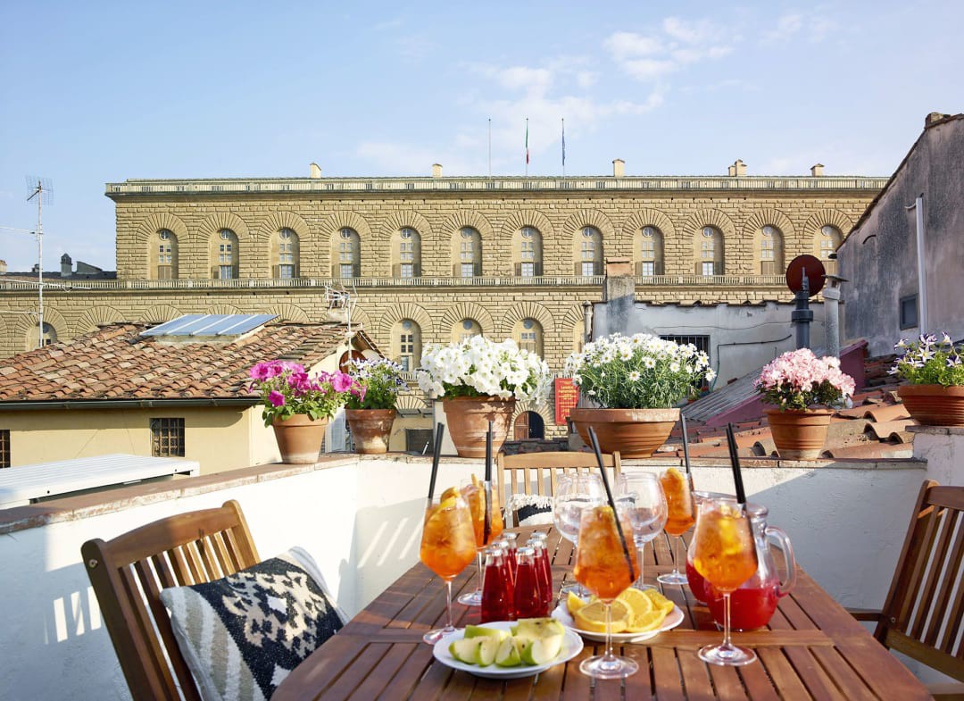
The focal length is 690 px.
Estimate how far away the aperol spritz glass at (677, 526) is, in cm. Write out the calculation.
Edges: (677, 467), (674, 585)
True size ≈ 29.7 cm
Size in pixels = √((677 - 674)² + (585 - 467)²) = 118 px
Depth = focal length × true size / size in pixels = 690 × 29.7 / 118 = 173.7 cm
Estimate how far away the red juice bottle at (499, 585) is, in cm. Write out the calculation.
Edges: (499, 547), (497, 621)
True size ≈ 15.5 cm
Size in pixels = √((499 - 497)² + (621 - 547)²) = 74 px
Depth = focal length × true size / size in pixels = 690 × 15.5 / 74 = 144.5 cm
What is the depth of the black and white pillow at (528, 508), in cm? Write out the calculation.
Edges: (504, 510), (552, 510)
True size ≈ 19.9 cm
Size in pixels = 552 - 504 = 48 px
Depth = focal length × true size / size in pixels = 690 × 19.9 / 48 = 286.1 cm
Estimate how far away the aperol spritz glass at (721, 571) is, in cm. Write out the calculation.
Edges: (723, 499), (723, 665)
True size ≈ 29.8 cm
Size in pixels = 665 - 499 = 166 px
Depth = focal length × true size / size in pixels = 690 × 29.8 / 166 = 123.9 cm
